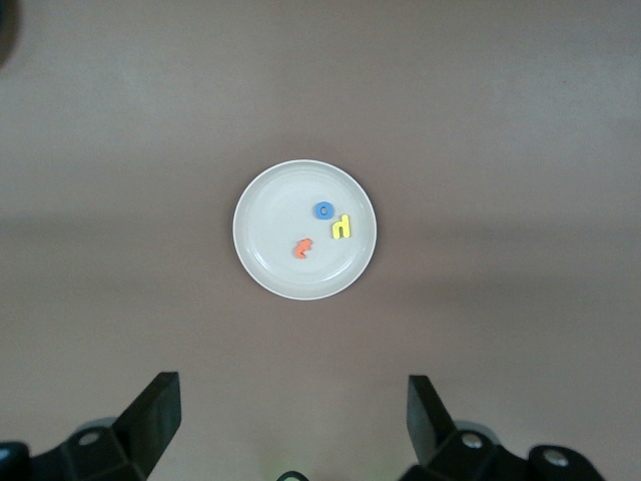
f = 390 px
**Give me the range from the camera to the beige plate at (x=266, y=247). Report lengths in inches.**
22.2

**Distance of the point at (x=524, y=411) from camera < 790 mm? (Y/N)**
Y

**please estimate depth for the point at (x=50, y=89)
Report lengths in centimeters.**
52.1

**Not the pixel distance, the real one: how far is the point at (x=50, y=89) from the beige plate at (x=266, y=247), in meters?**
0.362

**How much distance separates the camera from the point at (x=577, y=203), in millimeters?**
547

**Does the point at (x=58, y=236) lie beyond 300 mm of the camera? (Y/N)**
Y

